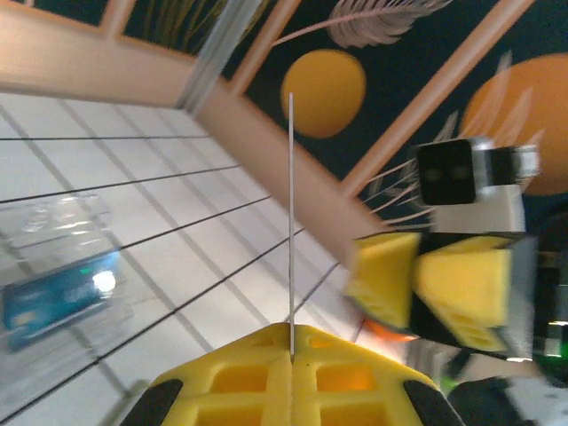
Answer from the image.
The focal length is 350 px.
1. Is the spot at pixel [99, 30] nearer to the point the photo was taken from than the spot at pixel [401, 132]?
Yes
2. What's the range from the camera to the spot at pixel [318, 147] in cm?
75.6 cm
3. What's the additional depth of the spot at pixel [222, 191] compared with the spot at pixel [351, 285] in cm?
47.3 cm
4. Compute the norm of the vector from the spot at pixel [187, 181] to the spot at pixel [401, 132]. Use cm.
41.6 cm
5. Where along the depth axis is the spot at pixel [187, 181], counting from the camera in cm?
60.9 cm
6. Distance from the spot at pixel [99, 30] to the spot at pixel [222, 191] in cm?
32.9 cm
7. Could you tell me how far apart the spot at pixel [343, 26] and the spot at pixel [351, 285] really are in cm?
66.3 cm
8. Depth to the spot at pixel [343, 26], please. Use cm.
69.3 cm
